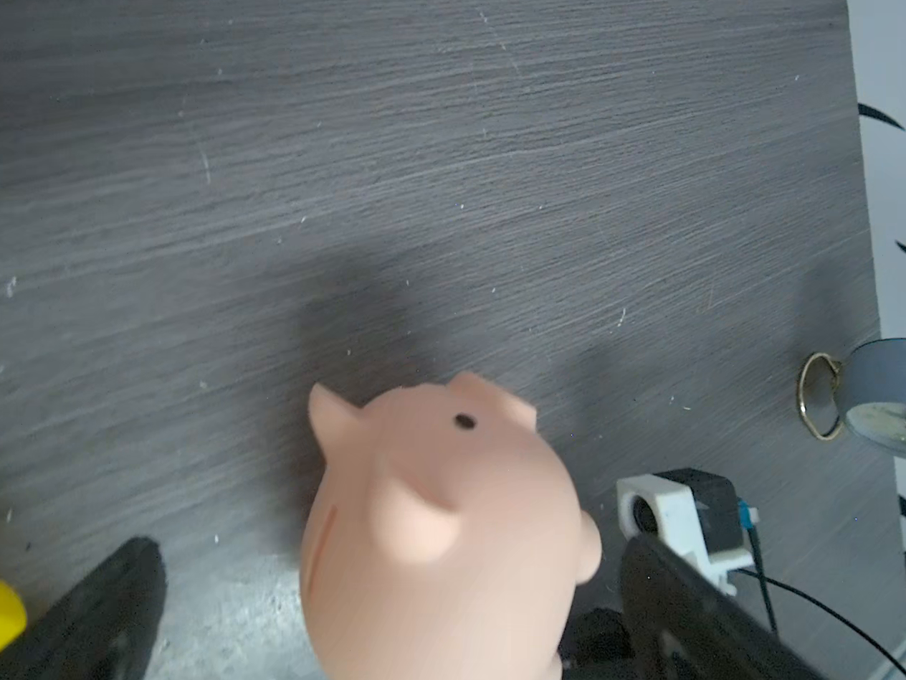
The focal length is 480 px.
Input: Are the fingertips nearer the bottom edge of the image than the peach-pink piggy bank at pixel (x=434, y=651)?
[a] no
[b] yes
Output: [a] no
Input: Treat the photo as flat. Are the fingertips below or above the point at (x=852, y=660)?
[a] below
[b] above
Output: [b] above
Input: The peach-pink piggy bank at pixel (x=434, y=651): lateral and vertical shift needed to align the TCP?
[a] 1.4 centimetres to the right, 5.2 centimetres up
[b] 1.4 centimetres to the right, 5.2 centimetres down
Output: [b] 1.4 centimetres to the right, 5.2 centimetres down
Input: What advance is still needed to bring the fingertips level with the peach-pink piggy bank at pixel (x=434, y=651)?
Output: 1.3 centimetres.
